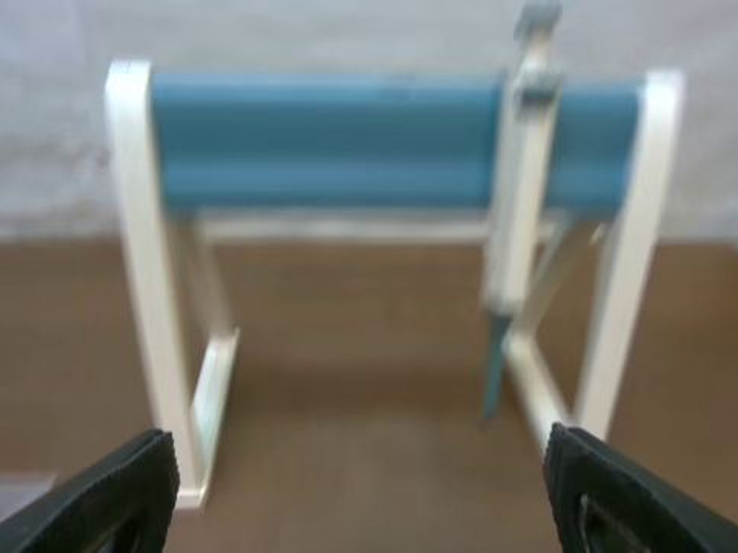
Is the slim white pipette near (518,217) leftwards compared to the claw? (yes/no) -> No.
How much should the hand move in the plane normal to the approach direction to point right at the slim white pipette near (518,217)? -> It's 0.078 m right and 0.022 m down.
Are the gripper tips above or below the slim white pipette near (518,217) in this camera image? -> In the camera image, the gripper tips are below the slim white pipette near (518,217).
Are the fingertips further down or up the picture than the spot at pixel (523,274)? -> In the picture, the fingertips appear further down.
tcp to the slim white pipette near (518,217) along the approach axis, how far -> Around 0.177 m forward.
